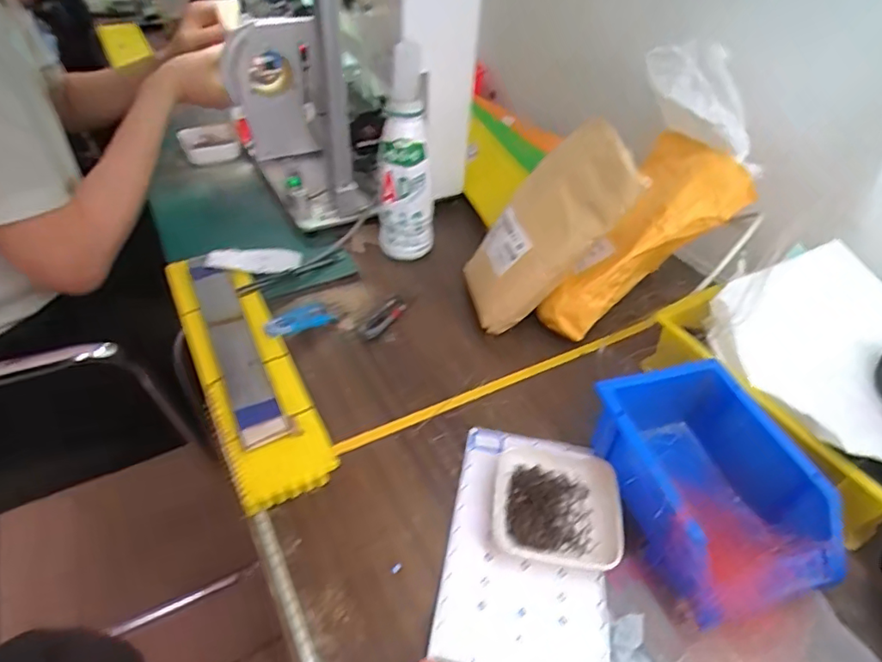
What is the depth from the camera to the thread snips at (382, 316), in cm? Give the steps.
Edge pixels: (362, 338), (403, 299)
Physical size across the view ~ 6.3 cm
Size in the image = sqrt((403 - 362)**2 + (338 - 299)**2) = 57 px
Focal length ~ 550 px
Distance = focal length * physical size / size in the image = 550 * 6.3 / 57 = 60.8 cm
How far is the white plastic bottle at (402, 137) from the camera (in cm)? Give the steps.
Edge pixels: (402, 41), (407, 261)
Physical size across the view ~ 26.2 cm
Size in the image = sqrt((407 - 402)**2 + (261 - 41)**2) = 220 px
Distance = focal length * physical size / size in the image = 550 * 26.2 / 220 = 65.5 cm
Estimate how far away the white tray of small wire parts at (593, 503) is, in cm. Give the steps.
Edge pixels: (492, 507), (621, 507)
Physical size across the view ~ 10.6 cm
Size in the image = 621 - 492 = 129 px
Distance = focal length * physical size / size in the image = 550 * 10.6 / 129 = 45.2 cm
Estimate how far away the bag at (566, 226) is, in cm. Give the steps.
Edge pixels: (625, 144), (473, 305)
Physical size across the view ~ 23.3 cm
Size in the image = sqrt((625 - 473)**2 + (305 - 144)**2) = 221 px
Distance = focal length * physical size / size in the image = 550 * 23.3 / 221 = 58.0 cm
